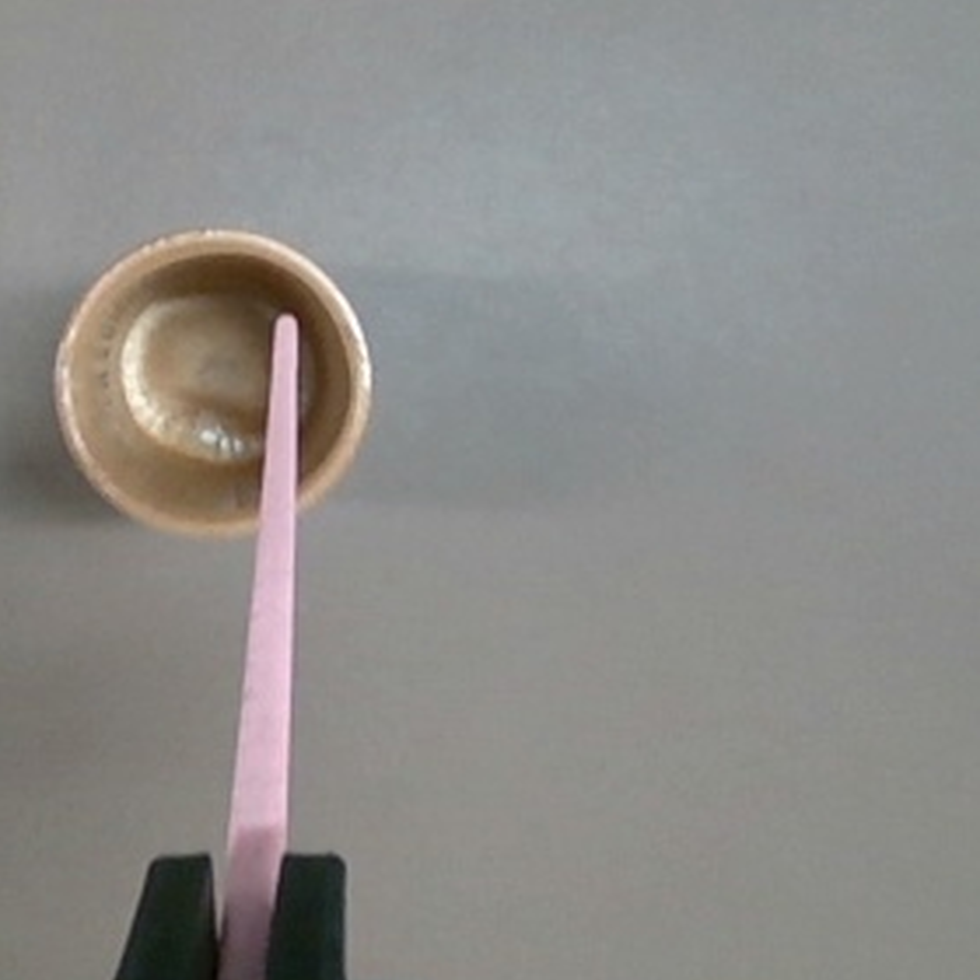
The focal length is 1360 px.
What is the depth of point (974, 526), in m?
0.486
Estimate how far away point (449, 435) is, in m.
0.473
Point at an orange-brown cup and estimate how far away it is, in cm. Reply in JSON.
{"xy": [215, 390], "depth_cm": 43.7}
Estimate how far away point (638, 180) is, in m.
0.470
